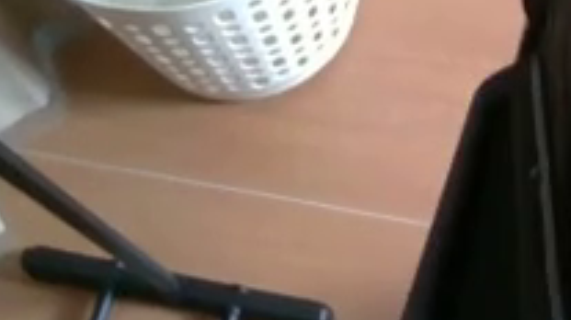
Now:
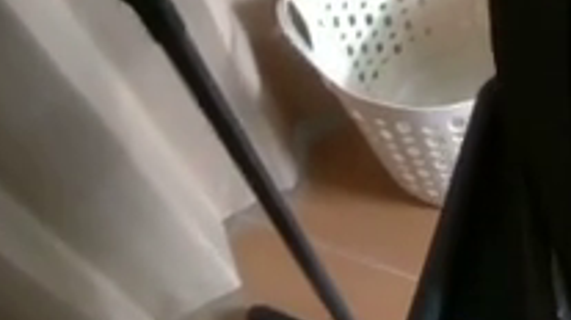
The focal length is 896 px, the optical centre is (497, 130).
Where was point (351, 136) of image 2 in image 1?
[104, 40]
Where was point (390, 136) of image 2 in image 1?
[148, 40]
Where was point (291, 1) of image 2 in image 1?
out of view
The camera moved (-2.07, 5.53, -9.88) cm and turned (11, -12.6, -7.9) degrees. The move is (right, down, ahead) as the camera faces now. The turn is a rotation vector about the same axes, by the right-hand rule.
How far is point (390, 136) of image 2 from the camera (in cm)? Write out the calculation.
Same point in image 1: (148, 40)
Lens distortion: small
With the camera's turn undone = (148, 40) rotated by (-11, 12.6, 7.9) degrees = (364, 182)
Disparity in y = 182 − 136 = 46 px
Pixels from centre = 182 − 130 = 52 px
Depth = (focal length × move down − pixels from centre × move ahead) ÷ disparity = (896 × 5.53 − 52 × (-9.88)) ÷ 46 = (4954.88 − (-513.76)) ÷ 46 = 5468.64 ÷ 46 = 118.9 cm
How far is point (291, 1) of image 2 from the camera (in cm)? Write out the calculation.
Same point in image 1: out of view, so can't triangulate
Depth by eye ≈ 116.8 cm
